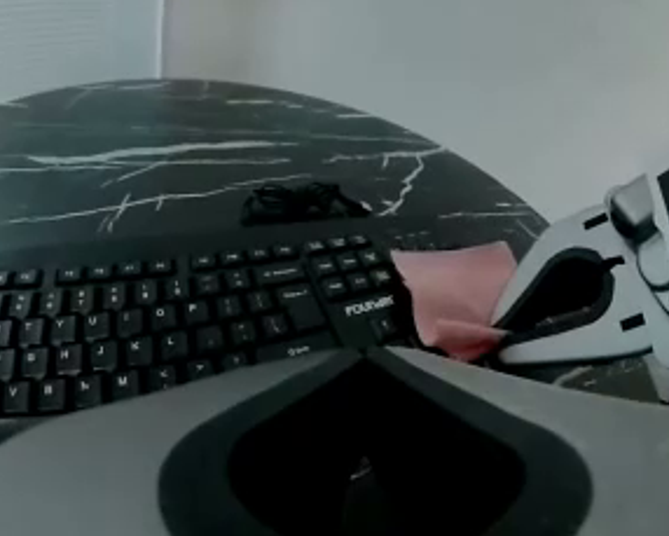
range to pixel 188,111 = 438 mm.
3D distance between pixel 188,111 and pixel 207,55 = 827 mm.
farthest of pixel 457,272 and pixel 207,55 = Pixel 207,55.
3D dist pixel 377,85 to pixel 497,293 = 758 mm.
